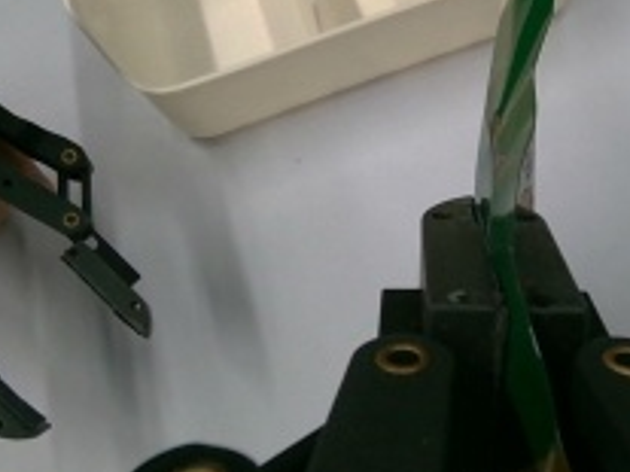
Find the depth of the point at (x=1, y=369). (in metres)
The point at (x=1, y=369) sits about 0.317 metres away.

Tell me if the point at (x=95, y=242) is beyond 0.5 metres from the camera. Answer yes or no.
no

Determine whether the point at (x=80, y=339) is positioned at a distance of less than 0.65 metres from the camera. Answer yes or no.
yes

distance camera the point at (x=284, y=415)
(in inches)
I'd say 10.8 inches.

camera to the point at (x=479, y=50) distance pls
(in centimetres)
Looks like 33.0 centimetres.

